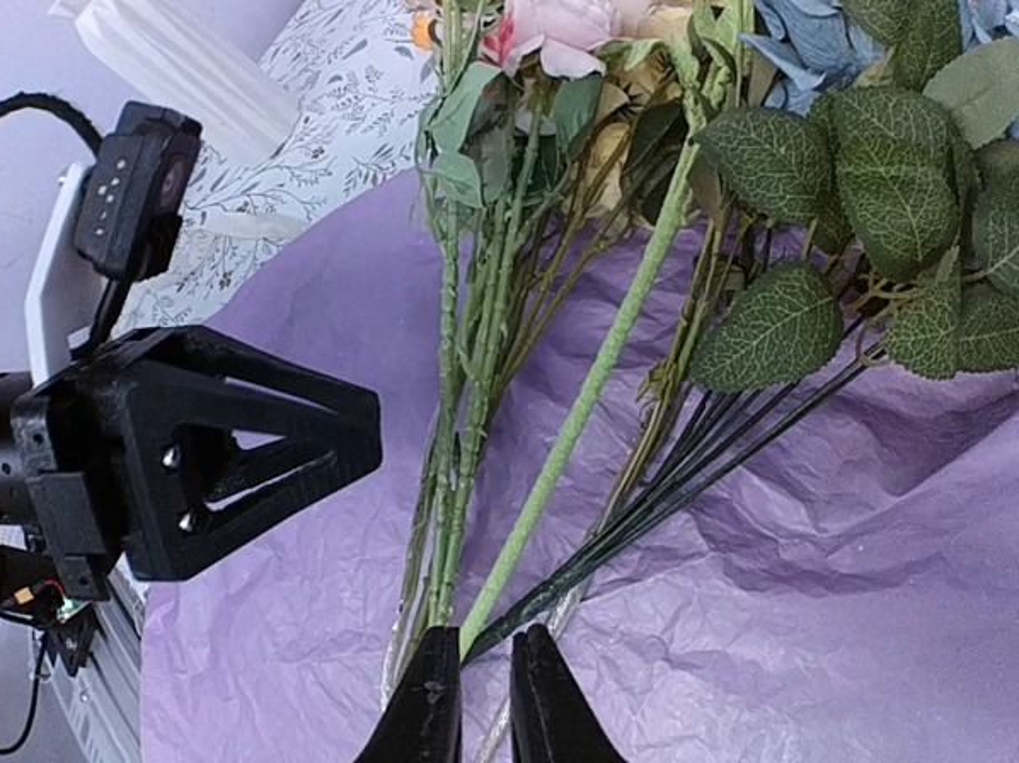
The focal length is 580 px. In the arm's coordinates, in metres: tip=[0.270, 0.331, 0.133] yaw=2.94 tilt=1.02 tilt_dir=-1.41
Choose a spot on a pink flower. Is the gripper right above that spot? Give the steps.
Pink flower: pixel (559, 21)
Spot straight below the gripper: (652, 628)
Offset right in the picture ≈ 0.024 m (measured in the arm's xy plane; from this camera angle, the point appears left of the landing spot)
Offset up in the picture ≈ 0.218 m
Picture right, in the arm's axes = (cos(yaw), sin(yaw)) = (cos(2.94), sin(2.94)) = (-0.980, 0.200)
Picture up, in the arm's axes = (-sin(yaw), cos(yaw)) = (-0.200, -0.980)
Move = offset right × picture right + offset up × picture up = 0.024 × (-0.980, 0.200) + 0.218 × (-0.200, -0.980) = (-0.067, -0.209) m
Target = tip + move = (0.270, 0.331) + (-0.067, -0.209) = (0.203, 0.122) m
Distance to move = √((-0.067)² + (-0.209)²) = 0.219 m
Lined up (within 0.02 m)? 0.219 ≥ 0.02, so no
